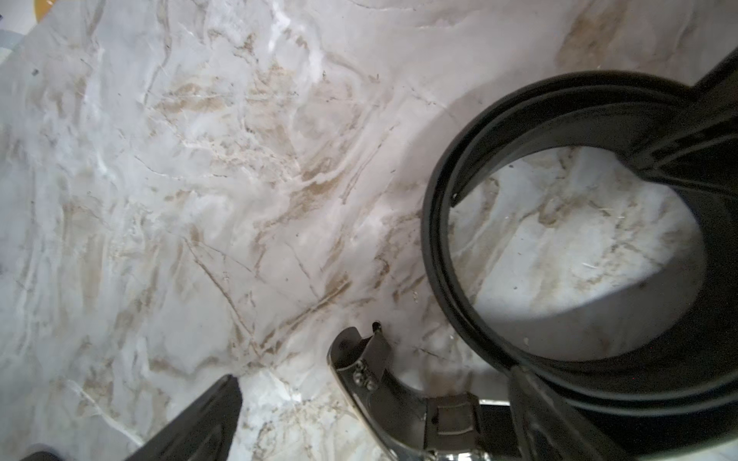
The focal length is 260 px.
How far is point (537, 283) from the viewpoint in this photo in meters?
0.129

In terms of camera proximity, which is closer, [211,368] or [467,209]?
[467,209]

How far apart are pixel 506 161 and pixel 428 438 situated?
0.421 ft

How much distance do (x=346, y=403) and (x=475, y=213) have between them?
127mm

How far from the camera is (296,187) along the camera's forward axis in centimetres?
17.3

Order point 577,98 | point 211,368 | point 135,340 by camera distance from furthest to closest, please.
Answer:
point 135,340 > point 211,368 > point 577,98

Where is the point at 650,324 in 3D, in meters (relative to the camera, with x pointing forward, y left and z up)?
(0.116, -0.129, -0.035)

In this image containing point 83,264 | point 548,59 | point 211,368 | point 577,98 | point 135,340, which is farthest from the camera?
point 83,264

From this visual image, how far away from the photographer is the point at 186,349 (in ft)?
0.630

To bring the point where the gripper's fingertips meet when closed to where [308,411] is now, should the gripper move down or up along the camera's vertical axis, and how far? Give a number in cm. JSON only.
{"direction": "down", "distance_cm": 5.0}

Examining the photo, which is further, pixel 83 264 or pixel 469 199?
pixel 83 264

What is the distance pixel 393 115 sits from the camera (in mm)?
156

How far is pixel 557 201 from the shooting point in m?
0.129

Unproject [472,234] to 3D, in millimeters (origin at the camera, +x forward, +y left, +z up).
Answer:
(140, -58, 3)

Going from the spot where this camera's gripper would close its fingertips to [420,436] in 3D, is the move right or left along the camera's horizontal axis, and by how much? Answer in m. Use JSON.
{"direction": "right", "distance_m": 0.025}

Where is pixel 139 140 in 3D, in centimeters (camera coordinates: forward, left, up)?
(21.9, 19.0, 7.9)

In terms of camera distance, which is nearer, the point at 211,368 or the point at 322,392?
the point at 322,392

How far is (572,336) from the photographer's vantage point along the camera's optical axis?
124mm

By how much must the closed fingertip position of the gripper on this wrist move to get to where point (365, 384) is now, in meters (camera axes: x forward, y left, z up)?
(0.023, -0.001, -0.011)

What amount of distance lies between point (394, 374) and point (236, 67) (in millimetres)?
227

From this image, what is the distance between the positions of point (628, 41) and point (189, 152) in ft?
0.902

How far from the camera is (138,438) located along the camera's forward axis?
202mm

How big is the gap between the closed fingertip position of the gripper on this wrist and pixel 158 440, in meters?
0.060

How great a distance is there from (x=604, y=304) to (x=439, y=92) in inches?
5.14

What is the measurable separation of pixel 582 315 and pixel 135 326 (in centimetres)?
30.4

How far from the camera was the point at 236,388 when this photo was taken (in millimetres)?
93

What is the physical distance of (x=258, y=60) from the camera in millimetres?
187
